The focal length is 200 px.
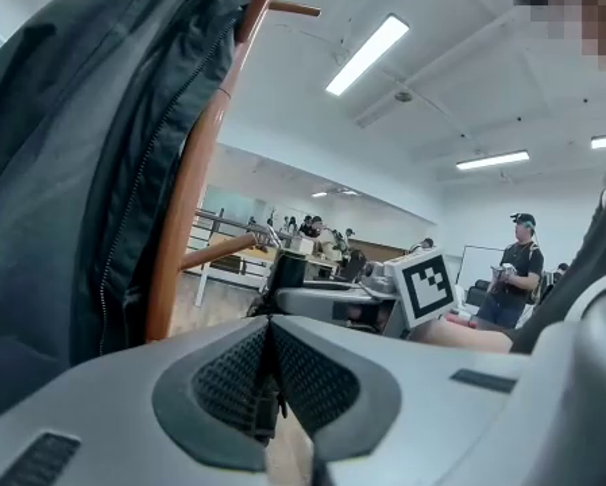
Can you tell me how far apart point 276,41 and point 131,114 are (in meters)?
3.12

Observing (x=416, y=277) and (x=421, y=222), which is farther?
(x=421, y=222)

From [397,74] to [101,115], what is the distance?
135.95 inches

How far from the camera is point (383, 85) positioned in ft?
8.03

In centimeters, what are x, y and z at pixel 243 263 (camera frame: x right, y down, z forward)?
(-98.5, 36.7, 333.0)

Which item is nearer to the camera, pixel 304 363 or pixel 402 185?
pixel 304 363

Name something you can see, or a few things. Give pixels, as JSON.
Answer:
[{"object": "coat", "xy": [61, 172]}]

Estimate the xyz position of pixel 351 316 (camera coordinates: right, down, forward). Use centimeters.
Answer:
(5.2, 7.8, 21.5)

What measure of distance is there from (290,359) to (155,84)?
0.794 ft

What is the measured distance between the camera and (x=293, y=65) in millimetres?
2382

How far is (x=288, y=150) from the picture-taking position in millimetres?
3241

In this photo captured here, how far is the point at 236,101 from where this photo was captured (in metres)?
2.77

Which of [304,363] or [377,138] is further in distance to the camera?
[377,138]

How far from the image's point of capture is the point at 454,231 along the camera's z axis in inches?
165.51

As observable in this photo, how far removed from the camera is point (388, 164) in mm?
3910

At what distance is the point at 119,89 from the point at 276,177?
418.1 centimetres

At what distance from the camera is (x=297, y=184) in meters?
4.19

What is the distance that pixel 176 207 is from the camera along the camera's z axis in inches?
6.95
